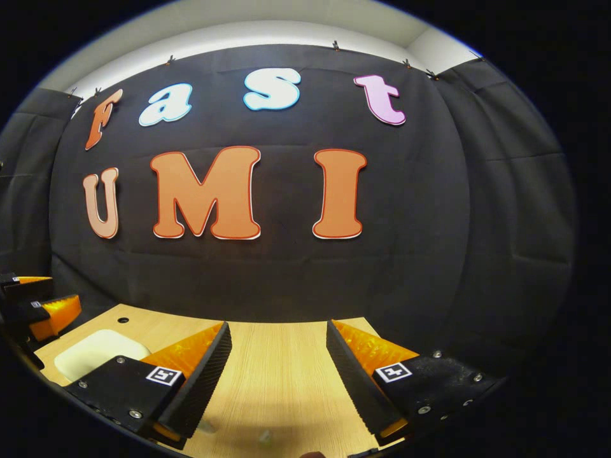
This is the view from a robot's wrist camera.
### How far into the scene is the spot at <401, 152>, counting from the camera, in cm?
60.7 centimeters

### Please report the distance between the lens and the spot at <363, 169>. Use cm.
59.8 centimeters

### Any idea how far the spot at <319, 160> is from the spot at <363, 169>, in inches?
5.6 inches

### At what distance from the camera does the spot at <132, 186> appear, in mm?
484 millimeters

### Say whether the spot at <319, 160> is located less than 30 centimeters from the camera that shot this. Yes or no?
No

